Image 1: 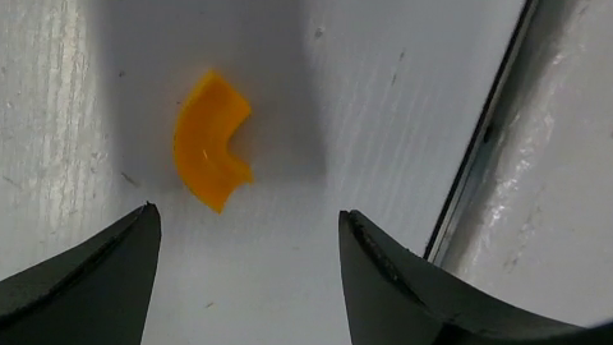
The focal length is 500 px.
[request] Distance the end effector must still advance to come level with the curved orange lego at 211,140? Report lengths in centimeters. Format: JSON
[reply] {"value_cm": 1.9}
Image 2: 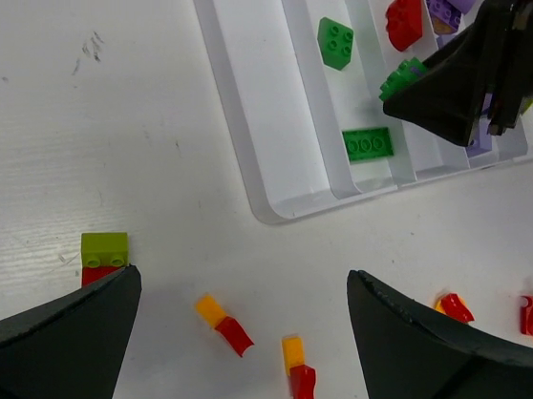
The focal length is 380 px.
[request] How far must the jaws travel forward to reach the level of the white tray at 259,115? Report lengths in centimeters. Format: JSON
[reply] {"value_cm": 23.0}
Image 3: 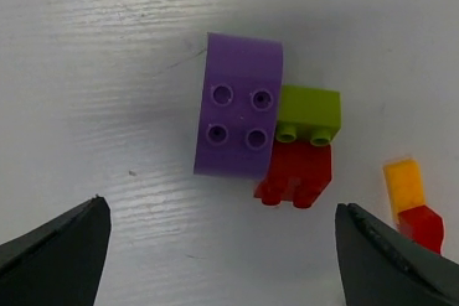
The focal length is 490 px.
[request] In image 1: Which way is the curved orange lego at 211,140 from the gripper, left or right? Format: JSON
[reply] {"value": "left"}
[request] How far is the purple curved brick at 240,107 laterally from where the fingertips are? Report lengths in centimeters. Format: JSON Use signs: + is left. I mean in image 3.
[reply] {"left_cm": -0.5}
